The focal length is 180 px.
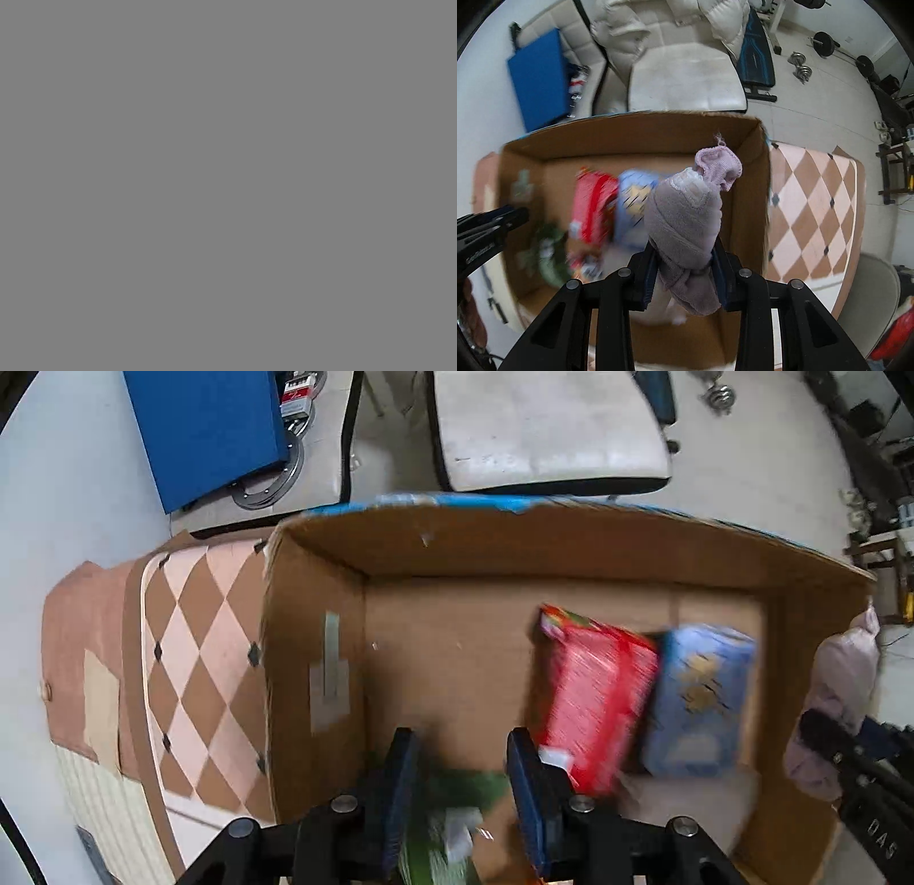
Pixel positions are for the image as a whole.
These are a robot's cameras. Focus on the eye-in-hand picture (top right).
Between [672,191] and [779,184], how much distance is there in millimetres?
227

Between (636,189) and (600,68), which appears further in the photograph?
(600,68)

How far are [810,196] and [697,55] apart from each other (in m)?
0.64

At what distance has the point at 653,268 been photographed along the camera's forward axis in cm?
8.3

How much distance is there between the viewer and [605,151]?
0.820 ft

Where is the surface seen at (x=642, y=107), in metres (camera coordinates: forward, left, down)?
(0.557, 0.144, -0.298)

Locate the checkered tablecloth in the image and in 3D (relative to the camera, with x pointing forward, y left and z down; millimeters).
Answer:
[811,217], at (244, -220, 42)

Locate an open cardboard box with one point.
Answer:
(748, 171)

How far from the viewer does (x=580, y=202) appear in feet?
0.75

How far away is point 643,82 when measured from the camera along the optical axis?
1.838 ft

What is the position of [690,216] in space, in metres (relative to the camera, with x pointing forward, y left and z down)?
(0.084, -0.003, 0.011)

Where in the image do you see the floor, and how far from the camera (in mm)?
[803, 69], 838 mm

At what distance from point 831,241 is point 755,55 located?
3.686ft

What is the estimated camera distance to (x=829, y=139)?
2.950 feet

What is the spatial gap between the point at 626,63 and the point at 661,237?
0.69 metres

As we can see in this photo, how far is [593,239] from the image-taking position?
22.7cm

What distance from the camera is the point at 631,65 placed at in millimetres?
521

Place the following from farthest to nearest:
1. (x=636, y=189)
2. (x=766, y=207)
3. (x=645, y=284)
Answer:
(x=636, y=189)
(x=766, y=207)
(x=645, y=284)

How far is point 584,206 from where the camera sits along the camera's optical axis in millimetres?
228

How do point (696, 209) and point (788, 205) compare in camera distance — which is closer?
point (696, 209)
